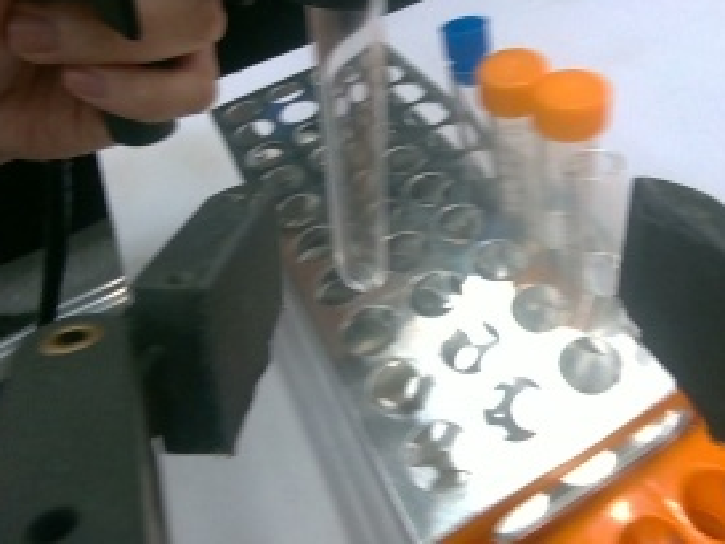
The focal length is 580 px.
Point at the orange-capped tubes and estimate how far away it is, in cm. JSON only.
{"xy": [540, 107], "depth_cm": 15.6}
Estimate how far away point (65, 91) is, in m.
0.198
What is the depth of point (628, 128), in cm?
34.0
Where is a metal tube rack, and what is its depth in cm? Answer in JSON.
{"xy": [447, 346], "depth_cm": 16.7}
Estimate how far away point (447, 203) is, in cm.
21.2
